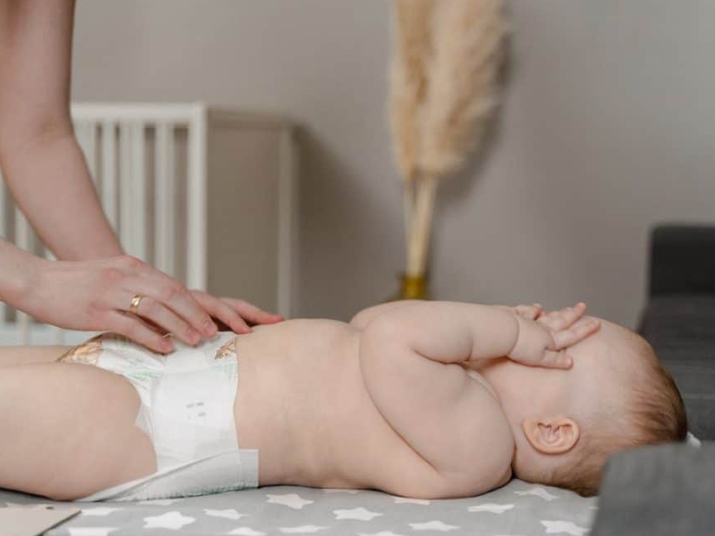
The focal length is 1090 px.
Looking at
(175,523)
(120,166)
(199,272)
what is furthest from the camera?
(120,166)

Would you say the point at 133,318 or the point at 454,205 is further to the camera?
the point at 454,205

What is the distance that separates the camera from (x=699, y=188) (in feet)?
11.9

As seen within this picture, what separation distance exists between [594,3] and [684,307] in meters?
1.26

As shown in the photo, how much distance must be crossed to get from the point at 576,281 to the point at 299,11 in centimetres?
135

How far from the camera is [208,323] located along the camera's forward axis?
1.30m

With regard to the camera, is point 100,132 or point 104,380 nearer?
point 104,380

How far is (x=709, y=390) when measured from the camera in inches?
72.0

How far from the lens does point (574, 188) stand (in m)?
3.70

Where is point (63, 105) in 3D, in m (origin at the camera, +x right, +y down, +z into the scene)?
(-0.44, -0.24, 1.62)

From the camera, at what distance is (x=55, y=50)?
159cm

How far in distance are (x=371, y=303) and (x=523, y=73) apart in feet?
3.17

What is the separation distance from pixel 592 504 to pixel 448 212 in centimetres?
256

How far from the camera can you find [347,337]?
1362 mm

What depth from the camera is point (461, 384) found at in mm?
1267

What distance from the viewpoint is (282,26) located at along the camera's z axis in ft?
12.6

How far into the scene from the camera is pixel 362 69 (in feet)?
12.5

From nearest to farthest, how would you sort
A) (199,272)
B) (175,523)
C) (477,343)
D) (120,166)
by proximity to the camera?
(175,523), (477,343), (199,272), (120,166)

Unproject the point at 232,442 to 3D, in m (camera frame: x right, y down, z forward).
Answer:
(-0.15, 0.20, 1.26)

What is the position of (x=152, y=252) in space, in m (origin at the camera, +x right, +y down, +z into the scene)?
(-0.74, -0.06, 3.92)

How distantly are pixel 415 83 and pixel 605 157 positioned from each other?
697 mm

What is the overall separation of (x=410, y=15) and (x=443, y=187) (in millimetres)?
611

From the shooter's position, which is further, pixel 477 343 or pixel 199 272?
pixel 199 272
